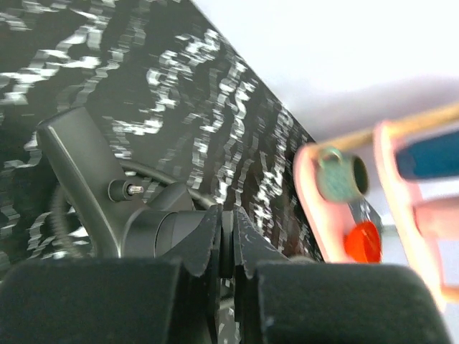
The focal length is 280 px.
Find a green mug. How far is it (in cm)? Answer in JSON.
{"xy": [341, 175], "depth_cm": 56.8}
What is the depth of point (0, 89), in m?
0.27
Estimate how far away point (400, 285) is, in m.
0.03
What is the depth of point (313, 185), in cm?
61.3
